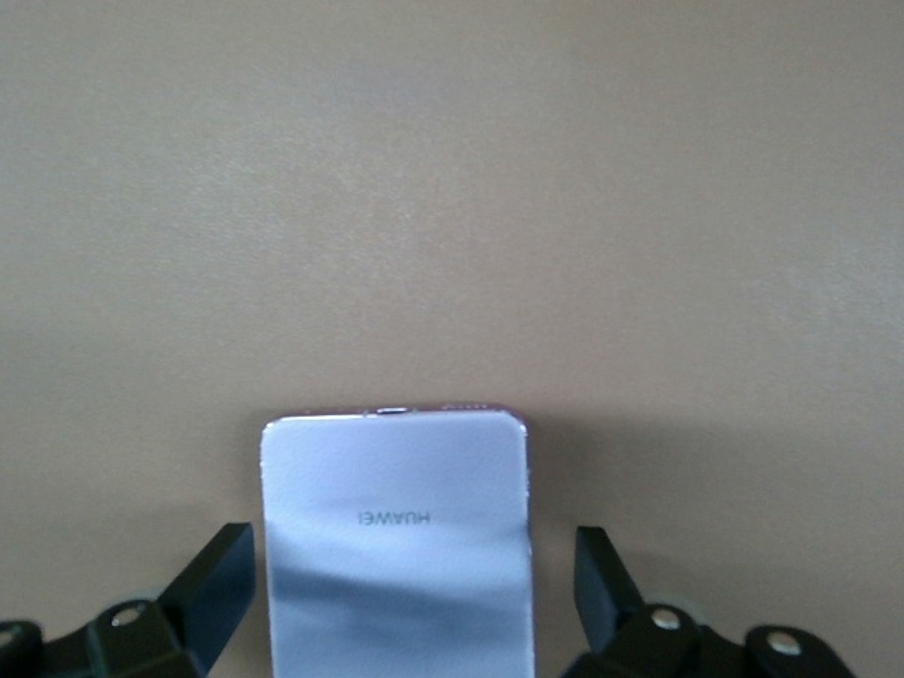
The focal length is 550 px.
sideways offset of the pale lavender-white phone at (396, 544) from fingertips: Left by 6 mm
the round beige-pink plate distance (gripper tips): Not found
